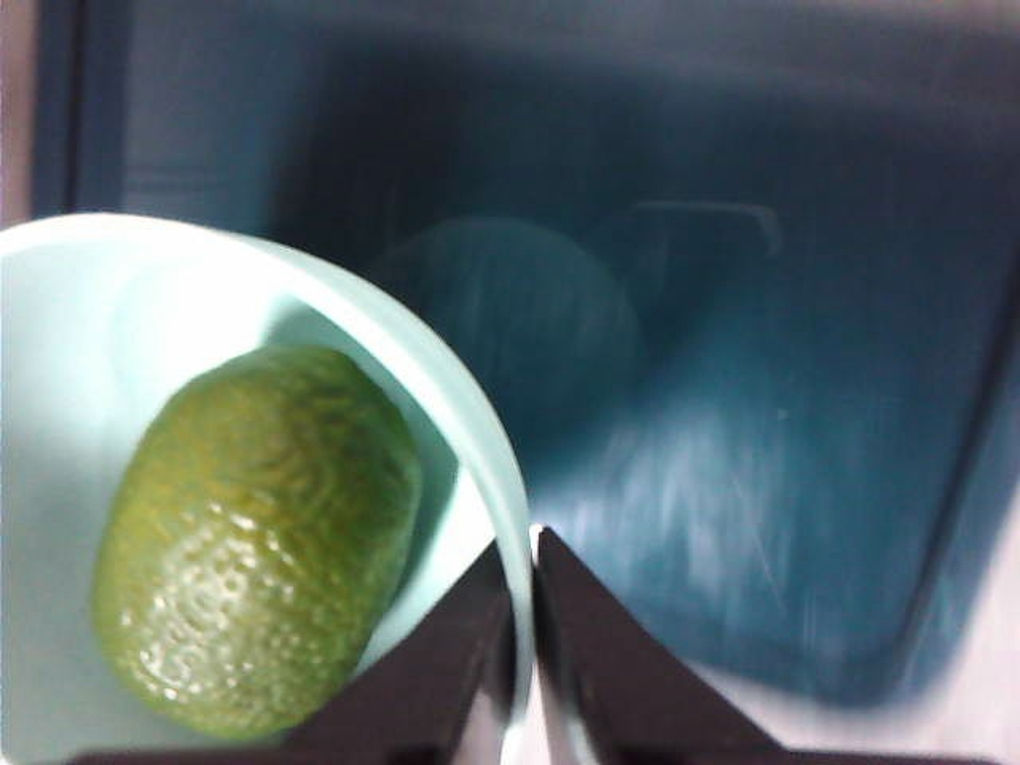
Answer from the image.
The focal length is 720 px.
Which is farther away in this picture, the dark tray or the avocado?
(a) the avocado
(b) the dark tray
b
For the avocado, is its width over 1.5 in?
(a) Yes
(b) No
a
